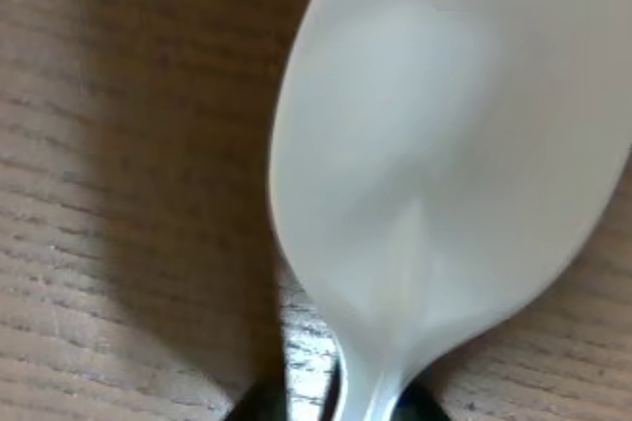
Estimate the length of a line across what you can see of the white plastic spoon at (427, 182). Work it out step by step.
Physical span ~ 4.1 cm
Opposite edges: (274, 147), (594, 222)
Span in the image = sqrt((594 - 274)**2 + (222 - 147)**2) = 329 px
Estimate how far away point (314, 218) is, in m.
0.08
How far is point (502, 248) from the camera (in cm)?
7.9
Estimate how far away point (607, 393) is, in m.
0.09
